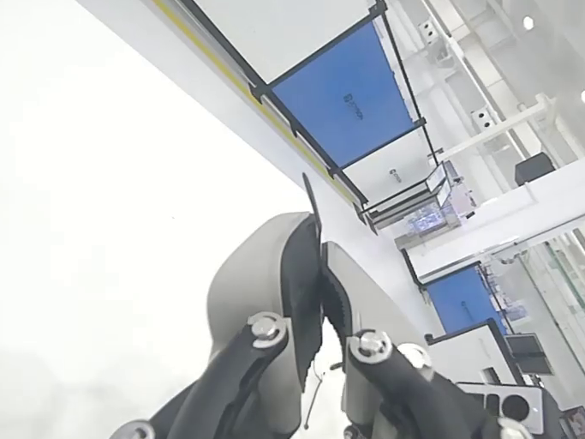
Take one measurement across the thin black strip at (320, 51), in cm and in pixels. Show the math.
Actual size ≈ 84.7 cm
Edges: (272, 87), (385, 4)
Size in pixels = √((385 - 272)² + (87 - 4)²) = 140 px
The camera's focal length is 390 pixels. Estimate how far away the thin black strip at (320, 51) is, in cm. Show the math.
Distance = focal length × actual size / size in pixels = 390 × 84.7 / 140 = 235.9 cm
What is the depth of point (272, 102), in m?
2.718
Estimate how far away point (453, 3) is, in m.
5.275
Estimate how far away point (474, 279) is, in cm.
357.6
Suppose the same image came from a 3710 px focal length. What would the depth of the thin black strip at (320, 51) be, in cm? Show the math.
Distance = focal length × actual size / size in pixels = 3710 × 84.7 / 140 = 2244.6 cm
